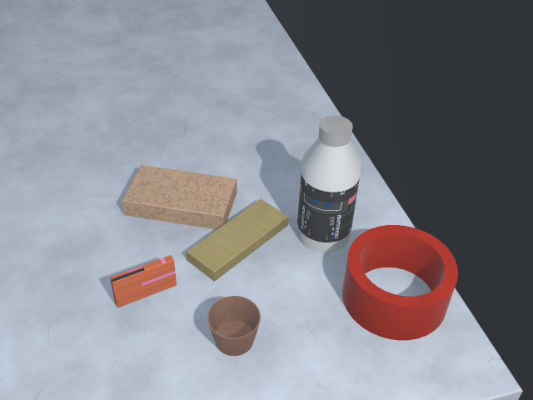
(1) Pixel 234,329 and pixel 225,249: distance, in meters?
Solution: 0.090
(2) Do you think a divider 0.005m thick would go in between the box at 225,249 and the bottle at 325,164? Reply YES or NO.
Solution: YES
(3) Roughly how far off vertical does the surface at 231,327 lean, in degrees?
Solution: 90
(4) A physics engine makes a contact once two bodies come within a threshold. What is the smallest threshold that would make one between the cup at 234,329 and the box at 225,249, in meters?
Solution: 0.049
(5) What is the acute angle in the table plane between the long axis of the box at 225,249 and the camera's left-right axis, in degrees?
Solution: 47
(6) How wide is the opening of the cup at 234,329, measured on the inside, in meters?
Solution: 0.044
